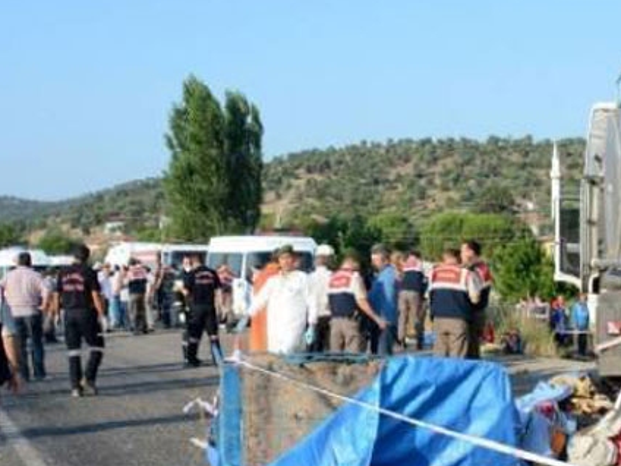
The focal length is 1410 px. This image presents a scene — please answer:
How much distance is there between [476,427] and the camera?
32.9 ft

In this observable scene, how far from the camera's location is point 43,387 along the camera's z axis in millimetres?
18360

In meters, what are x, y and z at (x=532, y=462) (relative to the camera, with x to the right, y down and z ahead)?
(1.63, 1.68, 10.27)

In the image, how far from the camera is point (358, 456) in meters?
9.38

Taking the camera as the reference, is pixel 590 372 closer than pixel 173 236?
Yes

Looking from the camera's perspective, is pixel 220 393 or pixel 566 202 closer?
pixel 220 393

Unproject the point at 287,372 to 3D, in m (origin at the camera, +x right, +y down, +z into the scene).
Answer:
(-0.16, 0.98, 9.89)

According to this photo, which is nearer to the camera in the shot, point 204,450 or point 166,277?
point 204,450

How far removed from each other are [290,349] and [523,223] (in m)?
49.3

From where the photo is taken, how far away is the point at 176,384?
18141mm

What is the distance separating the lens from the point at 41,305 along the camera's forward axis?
739 inches

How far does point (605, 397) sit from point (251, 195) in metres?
52.6

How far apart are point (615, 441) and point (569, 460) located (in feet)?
1.66

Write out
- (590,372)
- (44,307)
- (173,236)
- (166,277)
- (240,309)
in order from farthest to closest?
1. (173,236)
2. (166,277)
3. (240,309)
4. (44,307)
5. (590,372)

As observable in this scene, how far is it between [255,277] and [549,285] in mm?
17076

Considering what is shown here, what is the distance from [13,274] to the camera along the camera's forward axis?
18.3 metres

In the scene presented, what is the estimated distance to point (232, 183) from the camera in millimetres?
65114

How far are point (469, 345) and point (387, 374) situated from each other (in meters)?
5.12

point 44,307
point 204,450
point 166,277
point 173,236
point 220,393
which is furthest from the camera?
point 173,236

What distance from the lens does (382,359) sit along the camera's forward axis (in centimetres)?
997

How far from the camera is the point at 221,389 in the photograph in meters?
9.82

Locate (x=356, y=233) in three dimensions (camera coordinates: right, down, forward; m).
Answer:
(1.76, 0.03, 53.77)

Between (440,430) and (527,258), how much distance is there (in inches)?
888
